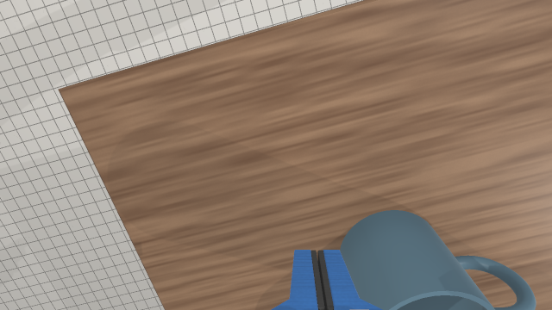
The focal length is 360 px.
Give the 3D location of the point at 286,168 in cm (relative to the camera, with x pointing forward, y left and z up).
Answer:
(26.4, -0.8, -1.0)

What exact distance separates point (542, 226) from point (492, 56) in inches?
5.64

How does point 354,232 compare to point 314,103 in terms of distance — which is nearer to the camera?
point 314,103

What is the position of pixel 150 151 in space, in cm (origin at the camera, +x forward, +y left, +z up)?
(25.9, 8.9, 0.3)

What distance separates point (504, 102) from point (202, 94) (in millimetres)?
205

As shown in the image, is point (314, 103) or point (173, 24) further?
point (173, 24)

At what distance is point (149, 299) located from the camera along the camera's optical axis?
134.2 centimetres

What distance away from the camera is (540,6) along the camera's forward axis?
0.746 feet

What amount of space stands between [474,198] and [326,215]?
0.367ft

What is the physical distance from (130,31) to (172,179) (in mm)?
897

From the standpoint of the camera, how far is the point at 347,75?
0.792 feet

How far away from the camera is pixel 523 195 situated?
10.75 inches

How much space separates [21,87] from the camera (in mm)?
1069

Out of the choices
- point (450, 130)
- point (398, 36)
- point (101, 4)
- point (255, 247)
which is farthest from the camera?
point (101, 4)

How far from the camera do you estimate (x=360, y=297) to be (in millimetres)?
227

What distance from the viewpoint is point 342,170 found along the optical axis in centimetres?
26.5

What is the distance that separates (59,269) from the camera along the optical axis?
1.29m
